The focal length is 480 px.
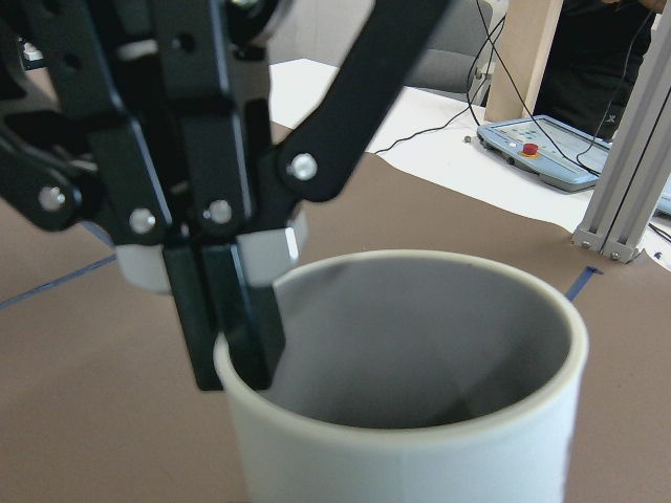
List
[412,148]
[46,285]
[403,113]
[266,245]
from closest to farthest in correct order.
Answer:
[266,245]
[46,285]
[412,148]
[403,113]

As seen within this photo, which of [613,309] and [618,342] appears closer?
[618,342]

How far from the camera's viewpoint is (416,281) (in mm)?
155

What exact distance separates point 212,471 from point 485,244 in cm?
39.7

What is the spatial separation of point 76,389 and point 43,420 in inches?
1.26

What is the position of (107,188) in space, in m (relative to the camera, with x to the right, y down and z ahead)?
(-0.056, -0.015, 0.118)

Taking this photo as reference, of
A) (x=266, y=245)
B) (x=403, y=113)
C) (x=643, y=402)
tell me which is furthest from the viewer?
(x=403, y=113)

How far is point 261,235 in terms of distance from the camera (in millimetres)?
118

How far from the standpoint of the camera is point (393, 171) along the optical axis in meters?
0.736

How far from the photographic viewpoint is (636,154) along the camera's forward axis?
495 millimetres

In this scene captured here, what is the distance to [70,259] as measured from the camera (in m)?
0.530

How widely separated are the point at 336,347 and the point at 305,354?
0.037 ft

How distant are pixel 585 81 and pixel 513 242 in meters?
1.009

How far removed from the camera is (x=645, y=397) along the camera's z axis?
0.404 m

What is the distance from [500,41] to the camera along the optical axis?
3.736 feet

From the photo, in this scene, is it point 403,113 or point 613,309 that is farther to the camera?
point 403,113

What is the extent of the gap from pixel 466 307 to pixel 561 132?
1.090 meters

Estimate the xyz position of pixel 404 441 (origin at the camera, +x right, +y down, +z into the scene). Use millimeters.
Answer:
(12, 35, 89)

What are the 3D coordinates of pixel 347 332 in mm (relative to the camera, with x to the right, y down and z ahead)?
(4, 27, 159)

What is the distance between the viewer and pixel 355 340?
0.161 meters

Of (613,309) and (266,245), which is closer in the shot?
(266,245)

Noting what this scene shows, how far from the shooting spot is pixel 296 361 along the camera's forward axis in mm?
151

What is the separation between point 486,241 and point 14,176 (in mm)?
538
